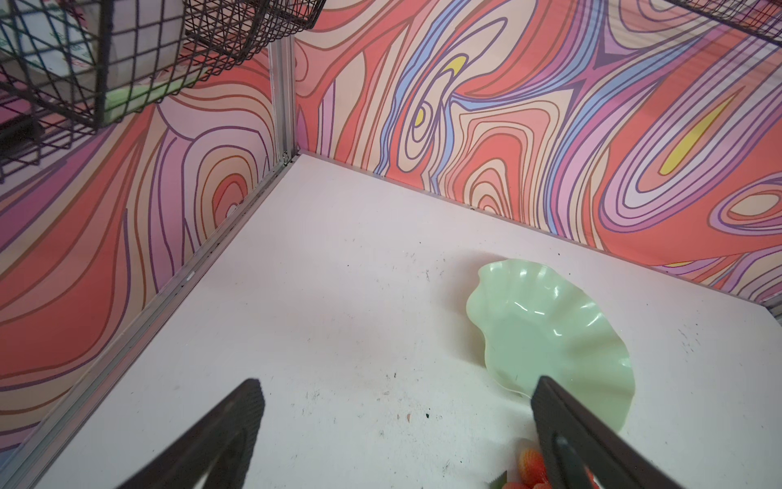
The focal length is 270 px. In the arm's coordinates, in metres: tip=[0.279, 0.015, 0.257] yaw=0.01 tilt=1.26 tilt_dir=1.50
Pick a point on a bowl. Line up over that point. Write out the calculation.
Bowl: at (550, 333)
Where the gripper would land: (327, 486)
Error right in the picture ≈ 0.323 m
Error up in the picture ≈ 0.178 m
Picture right, in the arm's axes = (cos(yaw), sin(yaw)) = (cos(0.01), sin(0.01)) = (1.000, 0.010)
Picture up, in the arm's axes = (-sin(yaw), cos(yaw)) = (-0.010, 1.000)
Move = error right × picture right + error up × picture up = 0.323 × (1.000, 0.010) + 0.178 × (-0.010, 1.000) = (0.321, 0.181) m
Target = tip + move = (0.279, 0.015) + (0.321, 0.181) = (0.600, 0.196) m
Distance to move = √(0.321² + 0.181²) = 0.369 m
Lined up already (within 0.02 m)? 0.369 ≥ 0.02, so no
